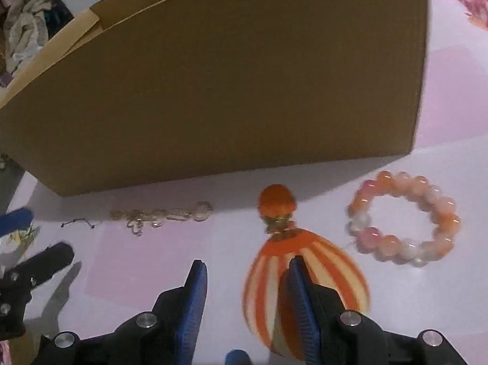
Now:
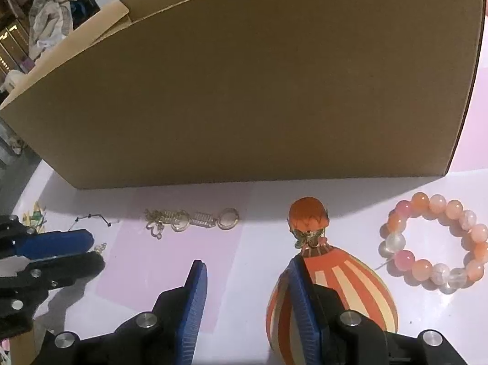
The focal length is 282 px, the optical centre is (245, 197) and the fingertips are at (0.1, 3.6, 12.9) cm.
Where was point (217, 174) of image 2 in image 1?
[189, 170]
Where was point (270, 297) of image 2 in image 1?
[244, 283]
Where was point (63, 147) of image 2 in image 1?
[46, 157]
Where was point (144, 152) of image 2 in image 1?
[119, 155]
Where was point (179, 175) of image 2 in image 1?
[154, 174]
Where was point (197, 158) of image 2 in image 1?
[168, 156]
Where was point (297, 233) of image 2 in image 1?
[267, 219]
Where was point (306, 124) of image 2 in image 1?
[265, 115]
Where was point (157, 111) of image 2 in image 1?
[127, 115]
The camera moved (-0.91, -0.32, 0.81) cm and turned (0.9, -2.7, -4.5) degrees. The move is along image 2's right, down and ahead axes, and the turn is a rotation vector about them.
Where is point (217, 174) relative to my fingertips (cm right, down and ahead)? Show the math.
Match in image 1: (189, 170)
Lens distortion: too large to triangulate
Estimated depth: about 17.1 cm
Right of the camera = (x - centre x) * depth / focal length = (217 - 245) * 17.1 / 282 = -1.7 cm
Down from the camera = (y - centre y) * depth / focal length = (174 - 197) * 17.1 / 282 = -1.4 cm
Offset = (right, down, depth) - fingertips = (-1.7, -1.4, 17.1) - (0.1, 3.6, 12.9) = (-1.8, -5.0, 4.2) cm
Between the fingers? no
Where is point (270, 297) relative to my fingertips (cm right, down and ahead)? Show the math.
Match in image 1: (244, 283)
Lens distortion: small
Corrected for the turn = (244, 283) rotated by (-0.9, 2.7, 4.5) degrees = (250, 288)
Disparity in x = 250 - 270 = -20 px
Pixels from centre = 250 - 245 = 5 px
Depth = (focal length * move right - pixels from centre * move ahead) / disparity = (282 * (-0.91) - 5 * 0.81) / (-20) = (-256.62 - 4.05) / (-20) = -260.67 / (-20) = 13.0 cm
Right of the camera: about 1.2 cm
Down from the camera: about 4.9 cm
Offset = (right, down, depth) - fingertips = (1.2, 4.9, 13.0) - (0.1, 3.6, 12.9) = (1.1, 1.3, 0.1) cm
Between the fingers? maybe
